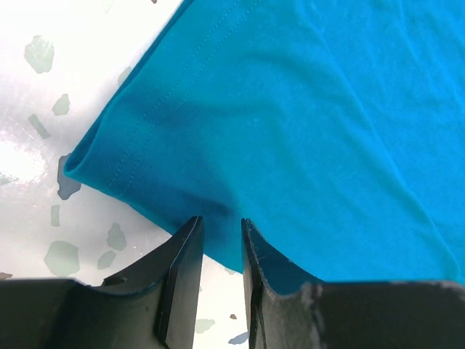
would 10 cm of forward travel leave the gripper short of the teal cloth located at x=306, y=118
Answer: nope
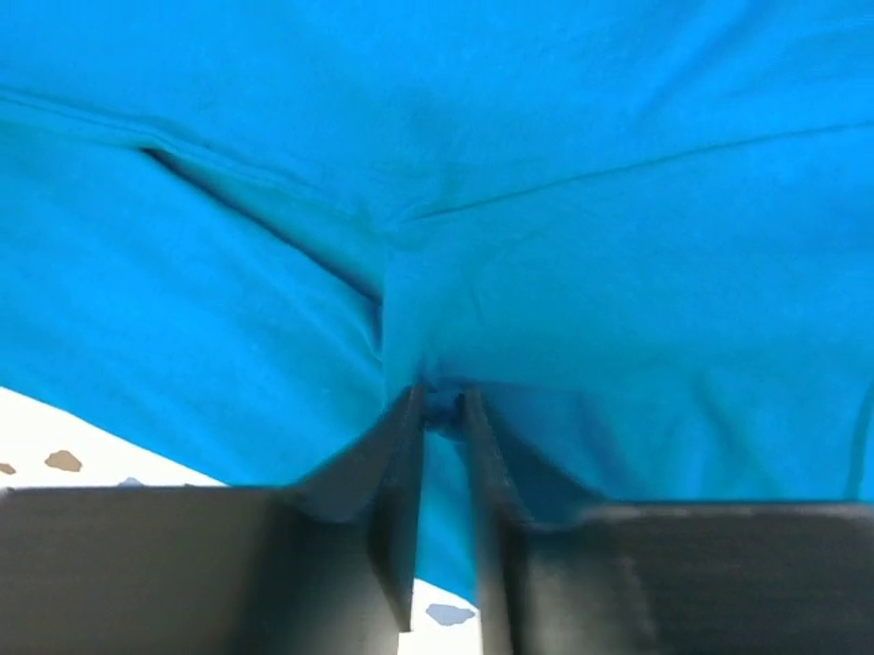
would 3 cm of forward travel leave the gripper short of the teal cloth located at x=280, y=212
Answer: yep
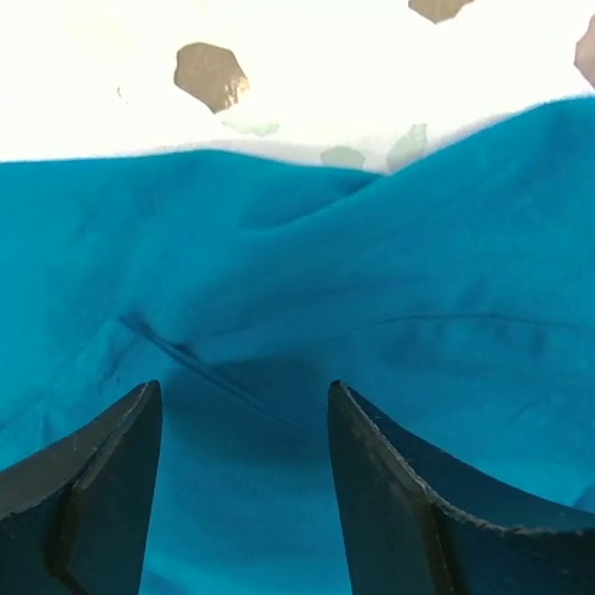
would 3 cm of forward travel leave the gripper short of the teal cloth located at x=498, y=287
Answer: nope
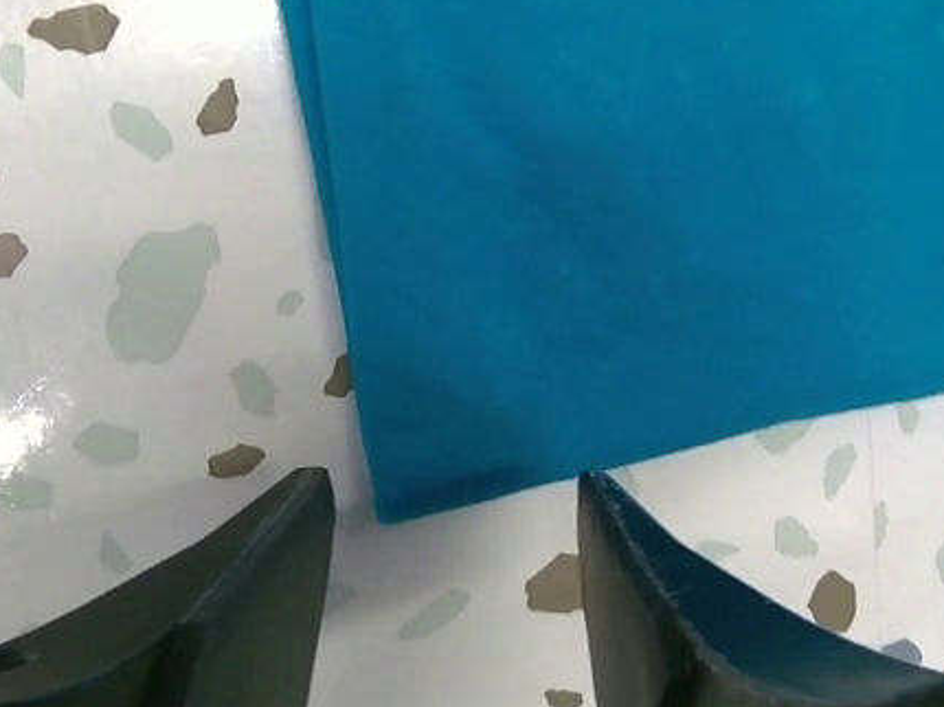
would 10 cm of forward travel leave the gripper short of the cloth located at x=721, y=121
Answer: nope
